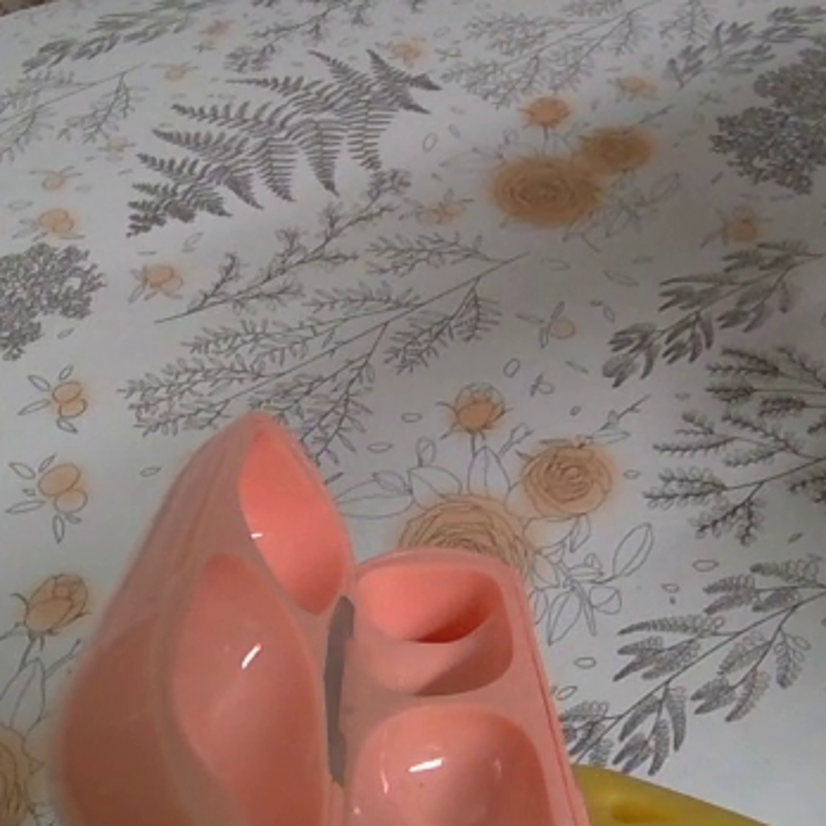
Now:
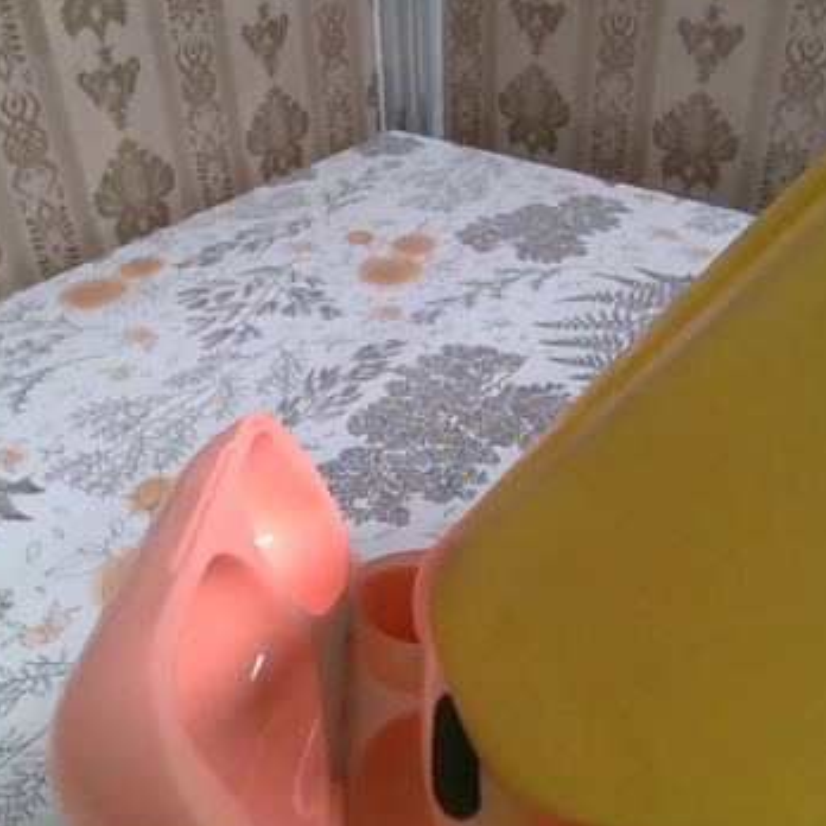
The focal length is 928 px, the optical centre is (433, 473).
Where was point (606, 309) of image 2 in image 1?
out of view
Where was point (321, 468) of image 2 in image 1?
[722, 121]
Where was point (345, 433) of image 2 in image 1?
[751, 92]
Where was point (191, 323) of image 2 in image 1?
out of view
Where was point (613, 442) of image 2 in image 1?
moved
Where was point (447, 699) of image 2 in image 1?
on the gripper
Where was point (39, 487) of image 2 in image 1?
[436, 85]
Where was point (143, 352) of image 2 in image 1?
out of view
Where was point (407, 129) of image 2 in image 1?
out of view
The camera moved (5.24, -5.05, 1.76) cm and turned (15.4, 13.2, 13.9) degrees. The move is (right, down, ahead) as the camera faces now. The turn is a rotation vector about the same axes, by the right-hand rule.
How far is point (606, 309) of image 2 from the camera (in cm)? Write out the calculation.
In image 1: out of view, so can't triangulate
Depth ≈ 53.5 cm
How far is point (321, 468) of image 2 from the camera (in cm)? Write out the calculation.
In image 1: (722, 121)
Lens distortion: small
Without the rotation = (722, 121) rotated by (-15.4, -13.2, -13.9) degrees = (435, 364)
Shift in x = 435 − 321 = 114 px
Pixels from centre = 435 − 433 = 2 px
Depth = (focal length × move right − pixels from centre × move ahead) ÷ shift = (928 × 5.24 − 2 × 1.76) ÷ 114 = (4862.72 − 3.52) ÷ 114 = 4859.2 ÷ 114 = 42.6 cm
